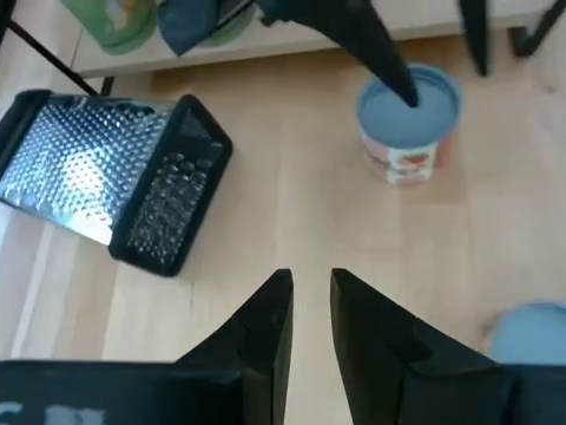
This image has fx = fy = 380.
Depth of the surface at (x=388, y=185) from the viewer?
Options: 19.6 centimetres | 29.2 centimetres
29.2 centimetres
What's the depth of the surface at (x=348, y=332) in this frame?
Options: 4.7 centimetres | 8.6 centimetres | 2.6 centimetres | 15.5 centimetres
8.6 centimetres
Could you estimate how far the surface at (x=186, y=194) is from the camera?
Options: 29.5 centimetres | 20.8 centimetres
29.5 centimetres
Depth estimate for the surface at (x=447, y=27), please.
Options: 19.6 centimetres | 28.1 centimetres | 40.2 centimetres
28.1 centimetres
